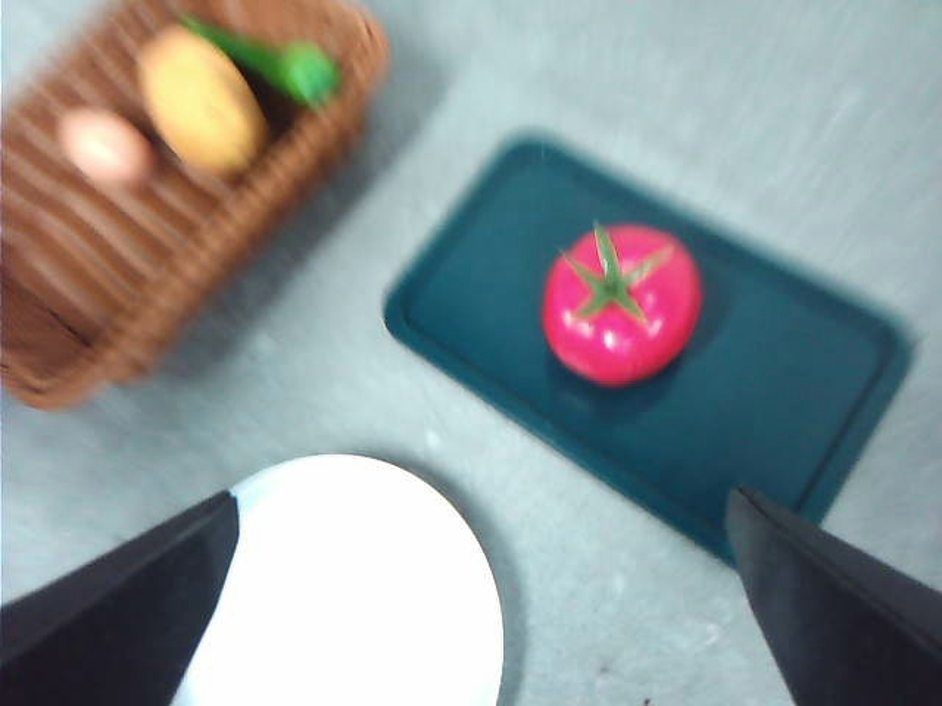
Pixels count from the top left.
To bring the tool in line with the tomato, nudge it right.
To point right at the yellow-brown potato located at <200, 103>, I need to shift 17 cm left and 7 cm up.
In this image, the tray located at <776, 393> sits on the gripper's right.
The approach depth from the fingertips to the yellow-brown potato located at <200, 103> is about 31 cm.
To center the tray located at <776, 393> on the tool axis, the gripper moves 16 cm right and 8 cm down.
